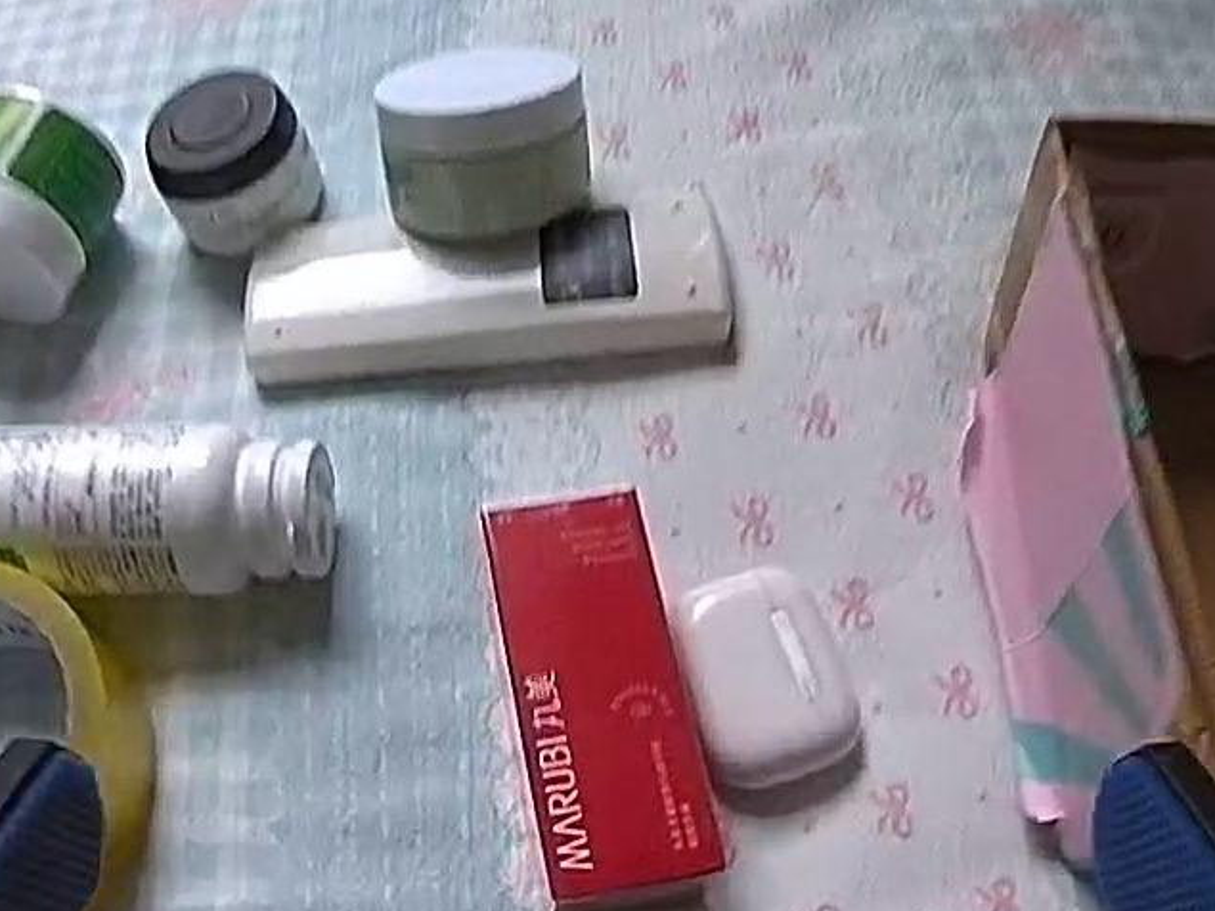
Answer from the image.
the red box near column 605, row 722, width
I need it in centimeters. 4.1 centimeters
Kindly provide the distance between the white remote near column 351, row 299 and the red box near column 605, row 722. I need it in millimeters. 164 millimeters
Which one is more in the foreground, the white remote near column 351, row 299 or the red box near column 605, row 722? the red box
